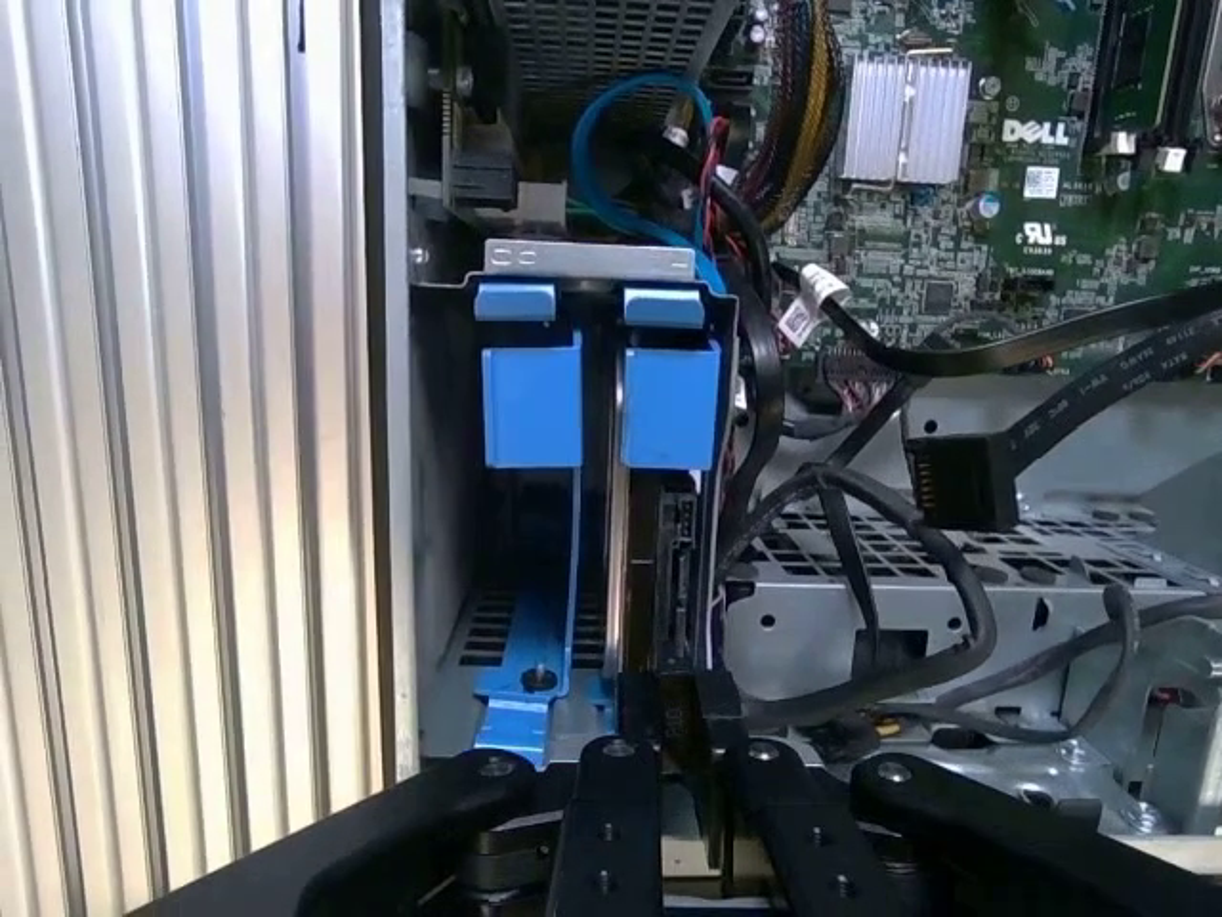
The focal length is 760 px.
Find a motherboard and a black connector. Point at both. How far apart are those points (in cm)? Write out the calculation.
Motherboard: at (1075, 205), depth ≈ 29.0 cm
Black connector: at (965, 476), depth ≈ 11.0 cm
Offset in the image plane ≈ 16.5 cm
Depth offset = 29.0 - 11.0 = 18.0 cm
Straight-line distance = √(offset in the image plane² + depth offset²) = √(16.5² + 18.0²) = 24.4 cm
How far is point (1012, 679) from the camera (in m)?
0.23
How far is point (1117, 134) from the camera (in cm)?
26.7
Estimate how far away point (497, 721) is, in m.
0.19
